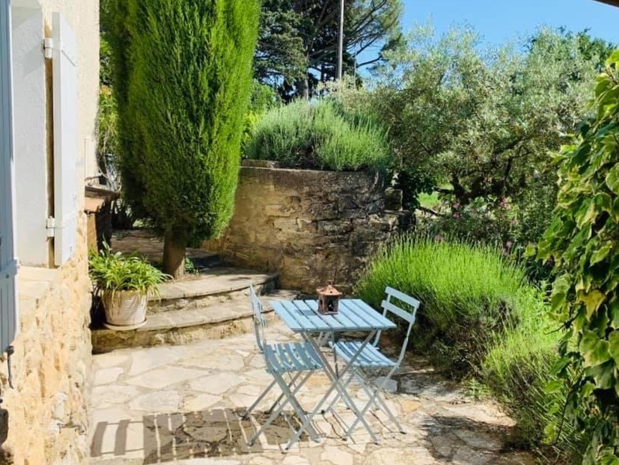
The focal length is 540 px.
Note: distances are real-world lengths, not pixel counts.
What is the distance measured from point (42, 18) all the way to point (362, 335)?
4.52 meters

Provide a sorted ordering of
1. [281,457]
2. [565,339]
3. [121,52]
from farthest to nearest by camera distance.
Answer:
[121,52] → [281,457] → [565,339]

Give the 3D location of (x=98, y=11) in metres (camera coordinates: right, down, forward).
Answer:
(-2.62, -2.74, 6.71)

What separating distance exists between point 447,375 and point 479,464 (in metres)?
1.49

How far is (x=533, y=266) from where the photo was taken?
6.53 meters

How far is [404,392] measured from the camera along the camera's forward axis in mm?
4559

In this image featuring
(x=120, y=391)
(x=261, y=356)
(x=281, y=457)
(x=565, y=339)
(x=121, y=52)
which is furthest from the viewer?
(x=121, y=52)

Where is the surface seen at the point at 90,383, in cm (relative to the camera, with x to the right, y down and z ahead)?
(-172, 119, 431)

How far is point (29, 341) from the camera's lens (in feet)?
6.03

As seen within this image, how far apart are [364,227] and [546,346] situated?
12.0ft

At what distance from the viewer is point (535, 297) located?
18.2 ft

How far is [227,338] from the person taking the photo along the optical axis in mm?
5725

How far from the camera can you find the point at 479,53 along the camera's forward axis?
7.72 m

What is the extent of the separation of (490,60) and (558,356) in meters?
5.44

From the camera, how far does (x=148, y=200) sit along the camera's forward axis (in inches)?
243

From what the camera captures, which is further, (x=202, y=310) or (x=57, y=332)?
(x=202, y=310)

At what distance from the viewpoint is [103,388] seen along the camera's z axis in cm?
432

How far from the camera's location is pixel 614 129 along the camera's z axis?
2.00 m

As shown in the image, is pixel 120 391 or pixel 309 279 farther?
pixel 309 279

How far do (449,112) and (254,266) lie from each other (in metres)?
3.46

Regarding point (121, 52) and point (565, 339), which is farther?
point (121, 52)

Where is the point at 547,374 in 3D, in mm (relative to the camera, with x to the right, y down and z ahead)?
(1563, 932, 3549)

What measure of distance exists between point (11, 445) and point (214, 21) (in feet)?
16.6
